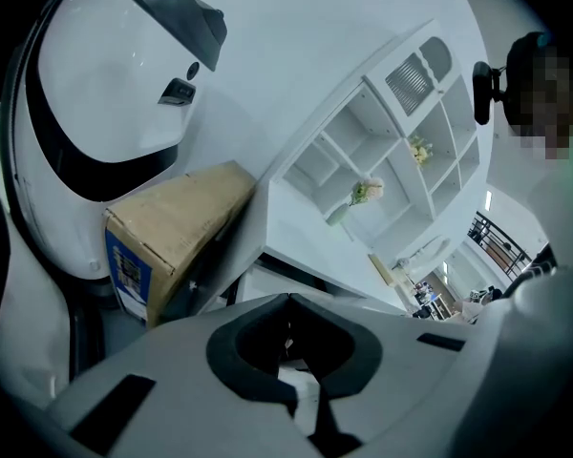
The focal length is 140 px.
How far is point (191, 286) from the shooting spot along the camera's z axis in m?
0.765

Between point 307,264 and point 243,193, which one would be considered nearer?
point 307,264

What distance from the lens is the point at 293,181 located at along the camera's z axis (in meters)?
0.782

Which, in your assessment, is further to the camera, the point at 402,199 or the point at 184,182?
the point at 402,199

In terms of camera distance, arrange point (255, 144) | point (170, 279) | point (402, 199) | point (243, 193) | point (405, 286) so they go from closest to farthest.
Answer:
point (170, 279)
point (243, 193)
point (255, 144)
point (402, 199)
point (405, 286)

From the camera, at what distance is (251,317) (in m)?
0.074

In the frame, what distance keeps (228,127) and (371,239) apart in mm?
1349

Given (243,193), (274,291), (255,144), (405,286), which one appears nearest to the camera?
(274,291)

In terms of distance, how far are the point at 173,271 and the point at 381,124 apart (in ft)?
2.833

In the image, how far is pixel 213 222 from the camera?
0.312 m

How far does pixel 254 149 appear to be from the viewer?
68.2cm

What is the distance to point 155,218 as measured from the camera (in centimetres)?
20.6

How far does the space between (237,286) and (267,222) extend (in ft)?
0.563

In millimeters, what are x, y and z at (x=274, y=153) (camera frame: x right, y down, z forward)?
(-64, -400, 700)

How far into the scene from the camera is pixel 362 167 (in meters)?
0.600

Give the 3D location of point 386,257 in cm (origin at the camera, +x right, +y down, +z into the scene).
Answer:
(80.8, 23.3, 101.9)

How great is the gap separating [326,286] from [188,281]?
2.655 ft

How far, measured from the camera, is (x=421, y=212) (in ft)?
2.951

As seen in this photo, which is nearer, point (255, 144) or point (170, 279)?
point (170, 279)

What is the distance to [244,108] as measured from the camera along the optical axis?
562 millimetres

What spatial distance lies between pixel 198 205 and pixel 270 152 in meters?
0.536

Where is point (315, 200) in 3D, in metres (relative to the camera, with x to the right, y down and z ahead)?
(0.166, -0.161, 0.800)

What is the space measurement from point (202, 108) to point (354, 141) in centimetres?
82.7
